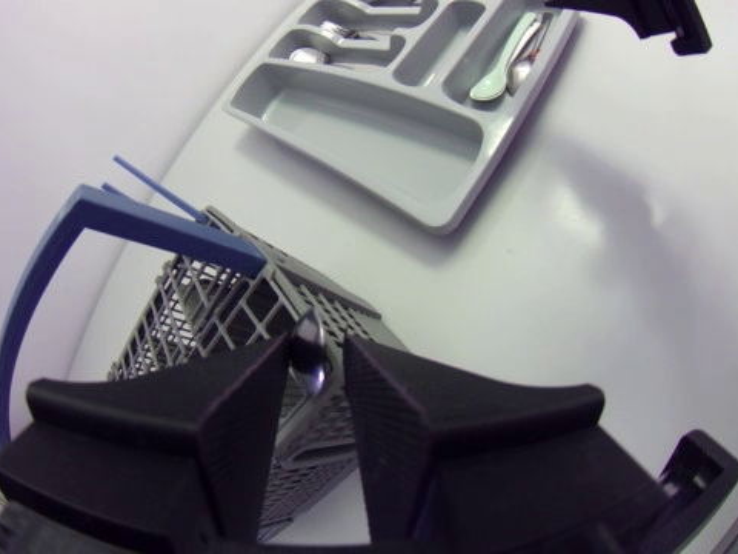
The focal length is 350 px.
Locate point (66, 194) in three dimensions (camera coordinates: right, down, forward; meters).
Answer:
(-0.562, -0.147, 0.458)

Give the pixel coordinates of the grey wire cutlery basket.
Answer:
(209, 314)

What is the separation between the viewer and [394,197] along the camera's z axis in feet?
0.761

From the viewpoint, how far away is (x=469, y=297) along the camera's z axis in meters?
0.223

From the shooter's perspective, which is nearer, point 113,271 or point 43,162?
point 43,162

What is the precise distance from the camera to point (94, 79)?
0.390 meters

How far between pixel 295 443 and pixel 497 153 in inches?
8.03

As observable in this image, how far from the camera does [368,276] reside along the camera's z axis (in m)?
0.269

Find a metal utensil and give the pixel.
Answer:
(308, 353)

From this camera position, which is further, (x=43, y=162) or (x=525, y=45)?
(x=43, y=162)

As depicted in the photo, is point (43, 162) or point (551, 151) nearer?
point (551, 151)

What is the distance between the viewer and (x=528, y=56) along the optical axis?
23.8cm

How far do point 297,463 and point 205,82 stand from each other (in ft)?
2.185

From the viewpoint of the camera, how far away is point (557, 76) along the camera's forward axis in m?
0.227

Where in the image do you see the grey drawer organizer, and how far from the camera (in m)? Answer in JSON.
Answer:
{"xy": [369, 146], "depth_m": 0.308}

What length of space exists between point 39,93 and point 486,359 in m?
0.731

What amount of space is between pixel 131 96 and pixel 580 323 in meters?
0.708

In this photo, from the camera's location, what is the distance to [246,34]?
0.533 m

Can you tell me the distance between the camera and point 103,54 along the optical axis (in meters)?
0.377

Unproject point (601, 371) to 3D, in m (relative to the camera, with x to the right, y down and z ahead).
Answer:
(0.138, 0.056, 0.165)
